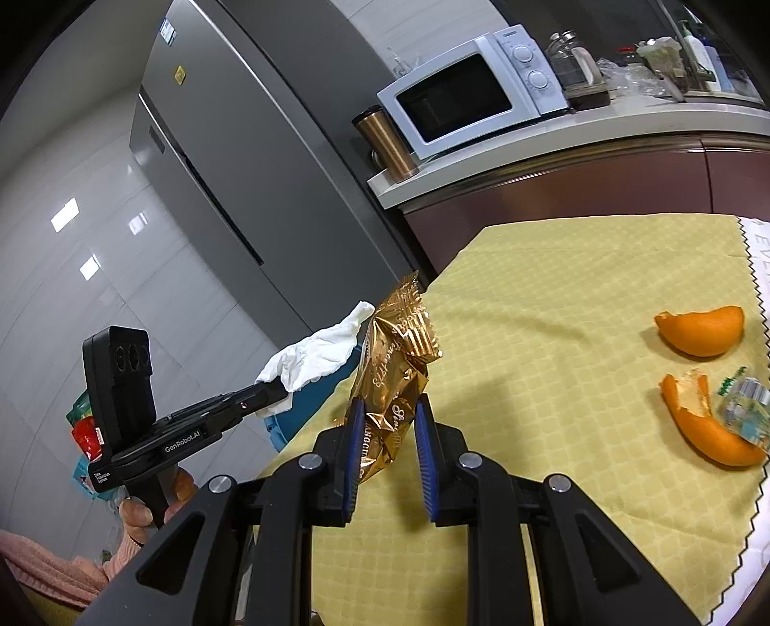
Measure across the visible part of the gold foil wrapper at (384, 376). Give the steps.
Actual span: about 3.1 cm
Opposite edges: (358, 367), (423, 391)
Span in the image = sqrt((423 - 358)^2 + (391 - 367)^2) = 69 px
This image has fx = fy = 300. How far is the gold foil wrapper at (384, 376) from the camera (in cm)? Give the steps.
Depth = focal length * actual span / span in the image = 300 * 3.1 / 69 = 13.5 cm
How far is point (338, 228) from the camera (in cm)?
68.7
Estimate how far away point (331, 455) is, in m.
0.08
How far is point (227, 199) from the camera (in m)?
0.79
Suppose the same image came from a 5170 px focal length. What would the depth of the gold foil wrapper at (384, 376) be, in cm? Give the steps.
Depth = focal length * actual span / span in the image = 5170 * 3.1 / 69 = 232.3 cm
